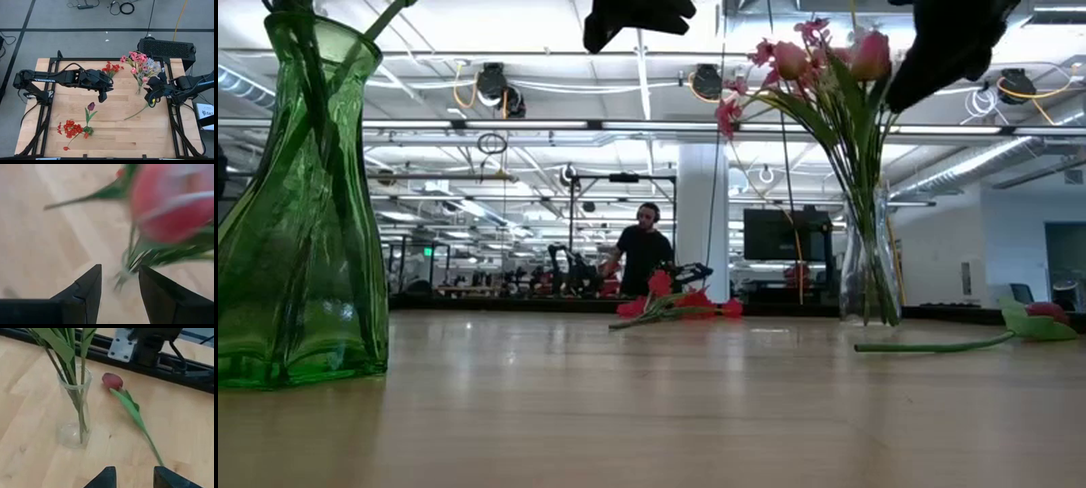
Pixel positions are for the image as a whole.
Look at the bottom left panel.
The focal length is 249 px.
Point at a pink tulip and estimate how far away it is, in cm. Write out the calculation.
Pixel: (111, 380)
Edges: (102, 379), (122, 382)
Size in the image = √((122 - 102)² + (382 - 379)²) = 20 px
Actual size ≈ 4.3 cm
Depth = focal length · actual size / size in the image = 249 · 4.3 / 20 = 53.5 cm
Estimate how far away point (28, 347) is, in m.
0.56
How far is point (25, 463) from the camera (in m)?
0.40
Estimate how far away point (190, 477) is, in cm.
43.3
